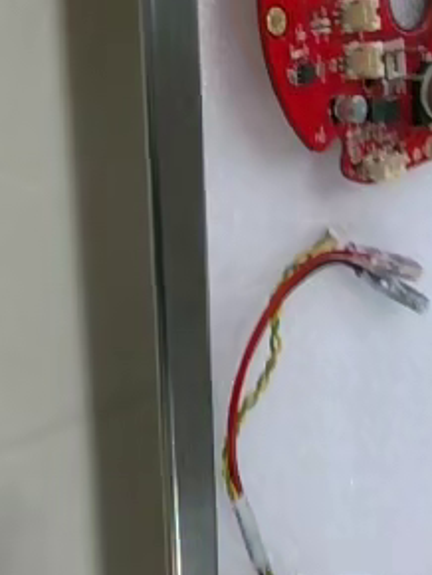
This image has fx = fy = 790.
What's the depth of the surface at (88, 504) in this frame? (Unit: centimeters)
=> 20.9
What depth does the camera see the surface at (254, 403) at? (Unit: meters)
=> 0.222
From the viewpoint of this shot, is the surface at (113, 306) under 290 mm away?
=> Yes.
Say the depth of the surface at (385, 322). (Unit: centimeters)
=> 24.3
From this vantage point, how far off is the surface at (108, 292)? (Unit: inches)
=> 7.7
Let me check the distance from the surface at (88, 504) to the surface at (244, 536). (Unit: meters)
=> 0.047
